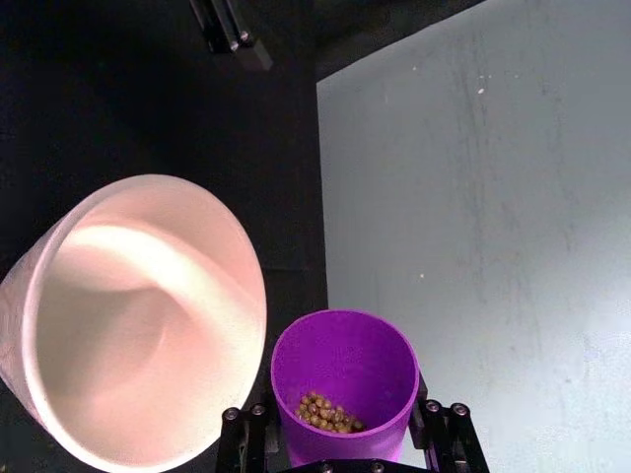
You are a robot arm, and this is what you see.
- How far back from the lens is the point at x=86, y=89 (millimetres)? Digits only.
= 239
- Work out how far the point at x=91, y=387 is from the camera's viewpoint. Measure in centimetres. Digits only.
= 20.7
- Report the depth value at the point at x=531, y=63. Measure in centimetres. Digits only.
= 65.7
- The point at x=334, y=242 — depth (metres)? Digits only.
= 0.802
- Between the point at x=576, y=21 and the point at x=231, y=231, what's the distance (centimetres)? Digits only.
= 71.9
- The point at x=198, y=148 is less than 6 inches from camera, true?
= No.
